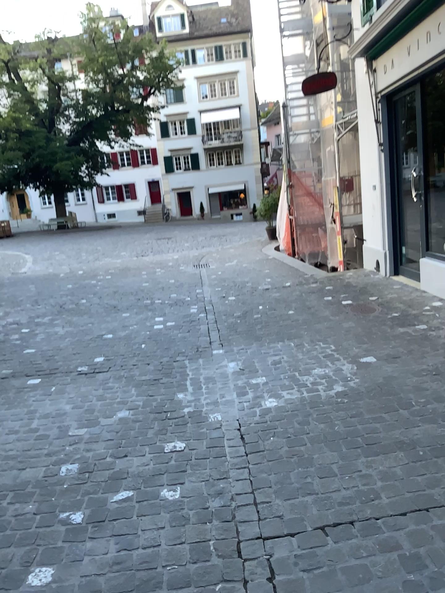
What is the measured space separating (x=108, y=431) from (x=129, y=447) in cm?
29

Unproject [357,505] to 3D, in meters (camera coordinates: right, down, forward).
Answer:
(0.56, 0.90, 2.06)

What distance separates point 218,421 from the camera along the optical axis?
3.00 metres

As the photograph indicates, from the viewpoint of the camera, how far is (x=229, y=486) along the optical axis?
7.60 feet

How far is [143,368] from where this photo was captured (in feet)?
13.3

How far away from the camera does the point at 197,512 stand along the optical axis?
7.04ft

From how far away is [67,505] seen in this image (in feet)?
7.45

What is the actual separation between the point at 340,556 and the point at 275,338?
9.14ft

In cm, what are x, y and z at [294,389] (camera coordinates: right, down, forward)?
(49, 67, 334)

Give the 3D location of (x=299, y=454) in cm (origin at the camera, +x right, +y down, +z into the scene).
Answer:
(40, 84, 252)

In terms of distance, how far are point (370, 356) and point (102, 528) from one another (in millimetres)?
2350

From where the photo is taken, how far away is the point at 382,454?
7.87ft

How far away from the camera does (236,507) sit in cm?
216

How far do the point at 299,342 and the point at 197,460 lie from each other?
6.42ft

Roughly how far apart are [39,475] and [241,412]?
3.97ft

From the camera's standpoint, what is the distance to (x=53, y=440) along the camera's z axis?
9.65ft

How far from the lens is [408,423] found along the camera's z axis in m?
2.65
